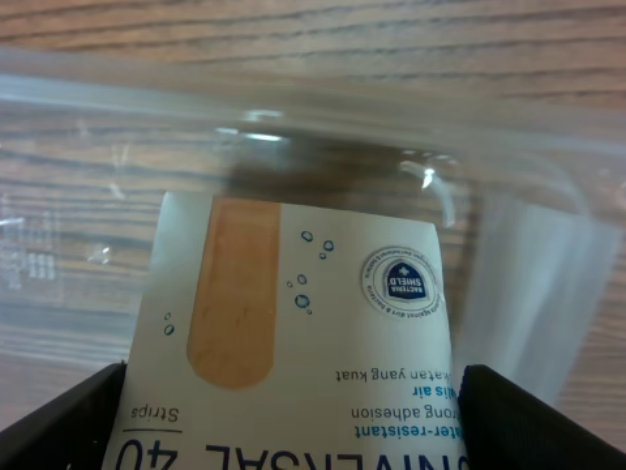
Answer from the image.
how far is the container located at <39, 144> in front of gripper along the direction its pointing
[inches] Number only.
3.9
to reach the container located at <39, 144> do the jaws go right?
no
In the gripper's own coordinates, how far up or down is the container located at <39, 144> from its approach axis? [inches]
up by 1.3
